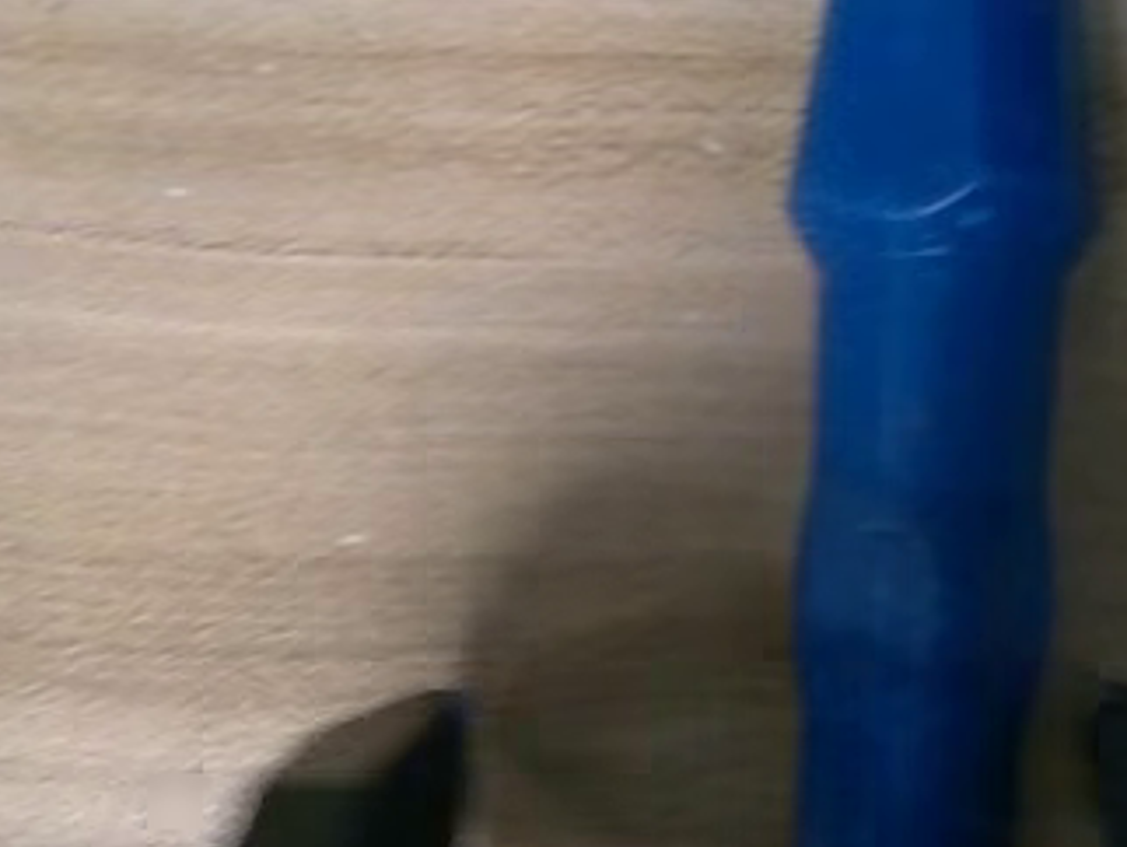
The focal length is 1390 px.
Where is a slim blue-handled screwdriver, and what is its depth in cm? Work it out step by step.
Position in the image: (932, 397)
Endpoints: (800, 601), (1052, 609)
Span in pixels = sqrt((1052 - 800)^2 + (609 - 601)^2) = 252 px
Real span: about 1.7 cm
Depth = focal length * real span / span in pixels = 1390 * 1.7 / 252 = 9.4 cm
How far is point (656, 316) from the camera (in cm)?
10.3
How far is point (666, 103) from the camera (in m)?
0.103
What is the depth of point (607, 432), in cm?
10.3
